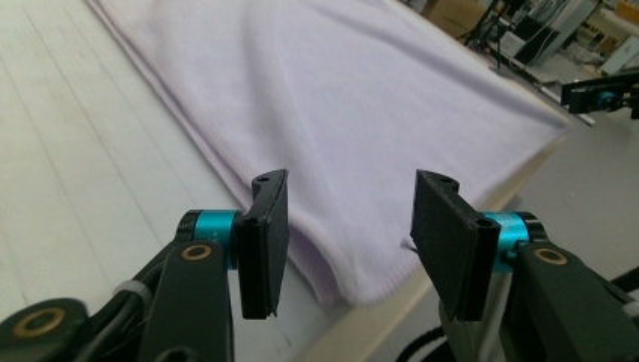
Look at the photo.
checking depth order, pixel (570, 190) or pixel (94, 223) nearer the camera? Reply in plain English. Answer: That would be pixel (94, 223).
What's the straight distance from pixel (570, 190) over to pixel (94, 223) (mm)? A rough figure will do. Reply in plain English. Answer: I'd say 2303 mm.
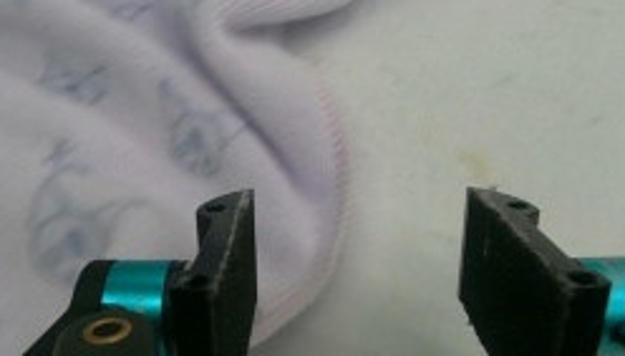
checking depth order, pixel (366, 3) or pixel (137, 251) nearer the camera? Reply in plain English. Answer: That would be pixel (137, 251).
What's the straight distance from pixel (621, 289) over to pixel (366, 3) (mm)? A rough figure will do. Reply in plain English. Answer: I'd say 138 mm.
